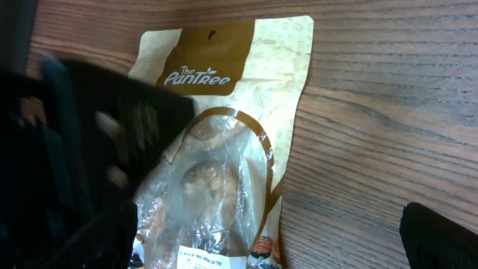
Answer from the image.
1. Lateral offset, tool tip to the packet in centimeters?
left: 2.5
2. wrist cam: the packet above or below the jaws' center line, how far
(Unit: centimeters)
up: 2.2
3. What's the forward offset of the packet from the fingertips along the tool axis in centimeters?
12.0
